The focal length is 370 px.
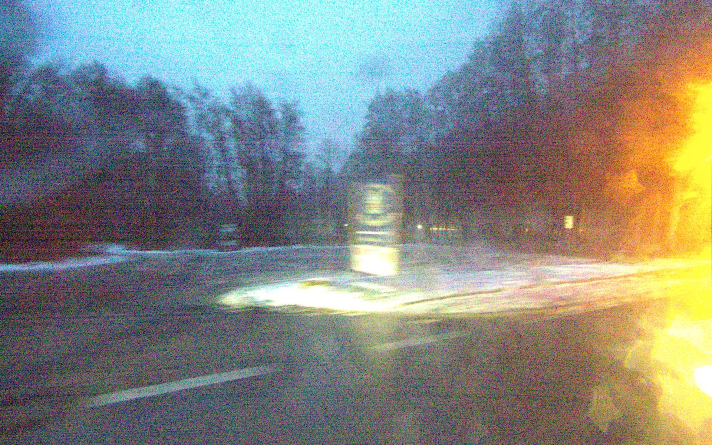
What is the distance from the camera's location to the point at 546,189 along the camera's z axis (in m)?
37.1

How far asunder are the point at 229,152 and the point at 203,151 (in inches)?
123

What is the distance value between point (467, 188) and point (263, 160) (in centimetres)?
2203

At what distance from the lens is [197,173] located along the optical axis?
46704mm

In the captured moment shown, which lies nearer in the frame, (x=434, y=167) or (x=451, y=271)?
(x=451, y=271)

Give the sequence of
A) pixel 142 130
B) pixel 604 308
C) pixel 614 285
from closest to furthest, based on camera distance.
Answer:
pixel 604 308, pixel 614 285, pixel 142 130

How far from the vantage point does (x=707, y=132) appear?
18.7 meters

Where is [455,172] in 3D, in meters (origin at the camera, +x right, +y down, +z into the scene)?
(12.01, -6.19, 45.12)

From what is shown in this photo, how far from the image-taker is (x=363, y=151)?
2151 inches

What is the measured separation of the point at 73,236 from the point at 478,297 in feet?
67.1

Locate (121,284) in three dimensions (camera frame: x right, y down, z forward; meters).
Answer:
(-6.36, 1.55, 9.81)

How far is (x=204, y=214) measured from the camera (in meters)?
46.9

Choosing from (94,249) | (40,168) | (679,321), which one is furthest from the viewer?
(40,168)

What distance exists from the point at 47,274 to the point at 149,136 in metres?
26.9

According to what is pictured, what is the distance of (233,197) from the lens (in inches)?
1819

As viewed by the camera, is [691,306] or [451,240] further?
[451,240]

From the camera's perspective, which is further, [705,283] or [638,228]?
[638,228]

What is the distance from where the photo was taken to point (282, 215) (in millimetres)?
51674

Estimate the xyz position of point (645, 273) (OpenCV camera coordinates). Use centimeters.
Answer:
(919, 148, 1169)

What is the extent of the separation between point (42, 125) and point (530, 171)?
4483 centimetres

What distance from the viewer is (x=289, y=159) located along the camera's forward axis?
44.5m

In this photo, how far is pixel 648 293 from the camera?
846 centimetres

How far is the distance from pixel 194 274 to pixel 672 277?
47.6 feet
